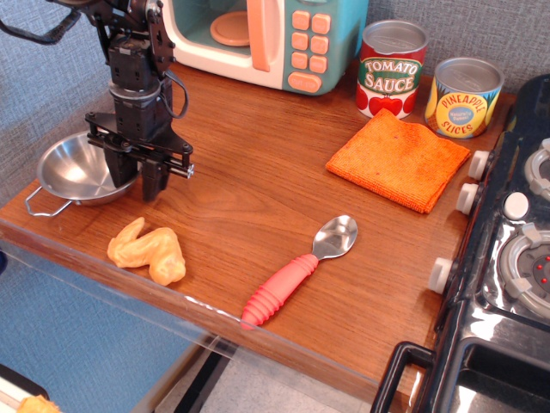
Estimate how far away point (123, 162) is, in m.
0.47
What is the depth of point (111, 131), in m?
0.44
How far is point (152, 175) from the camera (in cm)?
44.9
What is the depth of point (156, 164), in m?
0.44
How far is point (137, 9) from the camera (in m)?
0.35
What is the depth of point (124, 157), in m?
0.47
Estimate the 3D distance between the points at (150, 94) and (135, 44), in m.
0.04
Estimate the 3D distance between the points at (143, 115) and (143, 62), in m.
0.04
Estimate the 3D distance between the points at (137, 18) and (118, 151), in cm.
13.3
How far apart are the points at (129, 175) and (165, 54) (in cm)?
12.8
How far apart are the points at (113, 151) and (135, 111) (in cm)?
5.1
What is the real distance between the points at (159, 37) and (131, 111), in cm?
6.4
